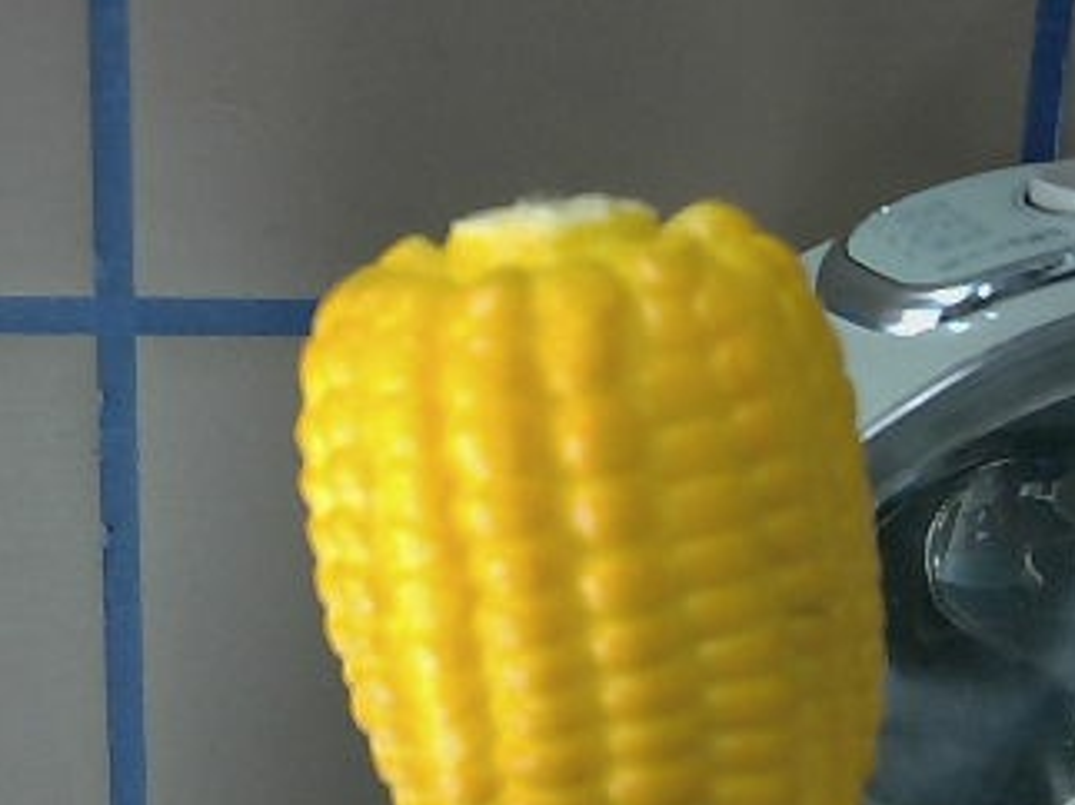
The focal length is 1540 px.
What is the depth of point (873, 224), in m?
0.339
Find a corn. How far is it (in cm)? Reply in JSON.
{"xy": [587, 497], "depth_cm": 12.4}
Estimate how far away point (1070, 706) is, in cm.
40.2
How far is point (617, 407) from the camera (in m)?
0.124
